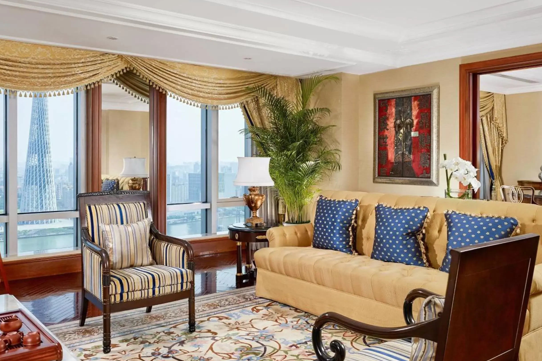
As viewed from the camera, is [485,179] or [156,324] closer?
[156,324]

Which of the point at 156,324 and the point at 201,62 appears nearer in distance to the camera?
the point at 156,324

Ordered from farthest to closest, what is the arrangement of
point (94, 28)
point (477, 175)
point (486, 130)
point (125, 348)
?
point (486, 130), point (477, 175), point (94, 28), point (125, 348)

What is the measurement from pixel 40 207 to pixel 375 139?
420cm

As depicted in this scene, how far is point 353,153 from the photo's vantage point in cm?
653

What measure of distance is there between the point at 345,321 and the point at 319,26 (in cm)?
362

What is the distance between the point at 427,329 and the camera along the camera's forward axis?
1512 millimetres

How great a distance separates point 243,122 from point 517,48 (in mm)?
3718

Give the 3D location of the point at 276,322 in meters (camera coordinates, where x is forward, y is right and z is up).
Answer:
(3.78, 0.04, -1.11)

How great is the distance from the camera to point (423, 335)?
1522 millimetres

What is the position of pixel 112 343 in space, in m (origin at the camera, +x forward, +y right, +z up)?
(3.35, -1.10, -1.13)

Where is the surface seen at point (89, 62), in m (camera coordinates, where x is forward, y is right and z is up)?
(5.13, -1.91, 1.24)

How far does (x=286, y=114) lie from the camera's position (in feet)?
20.7

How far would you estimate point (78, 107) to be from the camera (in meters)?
5.81

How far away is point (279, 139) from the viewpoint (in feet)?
20.7

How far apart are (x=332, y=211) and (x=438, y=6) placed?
2170mm

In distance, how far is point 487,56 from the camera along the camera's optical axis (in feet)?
17.2

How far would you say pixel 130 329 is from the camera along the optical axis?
12.0 feet

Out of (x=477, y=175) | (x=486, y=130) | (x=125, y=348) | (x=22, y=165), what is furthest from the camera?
(x=486, y=130)

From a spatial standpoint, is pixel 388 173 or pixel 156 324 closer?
pixel 156 324

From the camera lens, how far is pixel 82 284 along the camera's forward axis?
366cm

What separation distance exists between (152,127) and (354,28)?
276 cm

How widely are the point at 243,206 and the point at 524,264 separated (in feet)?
19.0
